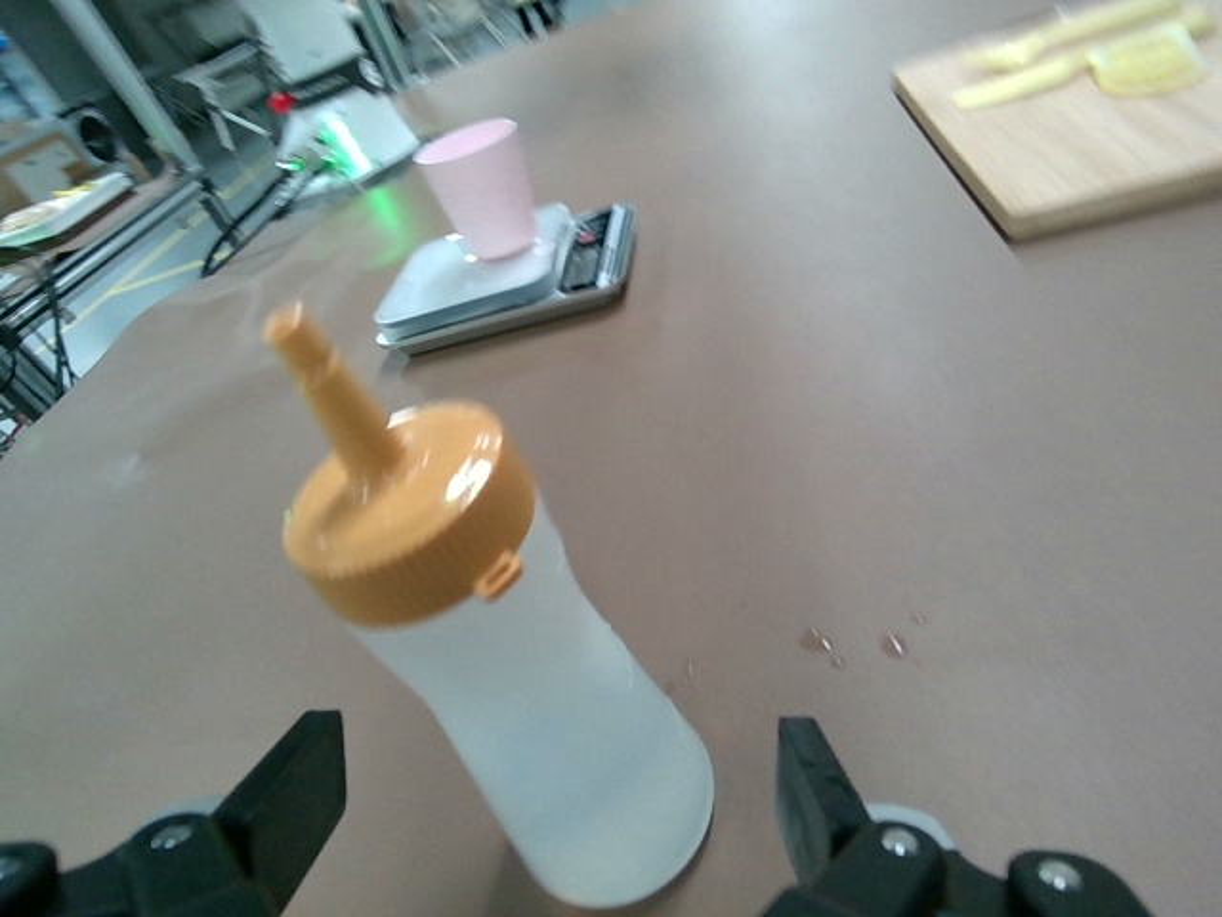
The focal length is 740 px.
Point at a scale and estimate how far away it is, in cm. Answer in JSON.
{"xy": [451, 297], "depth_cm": 55.0}
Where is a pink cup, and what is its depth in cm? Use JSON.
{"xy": [472, 167], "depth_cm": 51.5}
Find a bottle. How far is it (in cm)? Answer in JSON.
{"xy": [422, 533], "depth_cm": 13.9}
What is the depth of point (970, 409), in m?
0.34
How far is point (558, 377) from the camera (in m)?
0.48
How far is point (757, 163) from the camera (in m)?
0.65
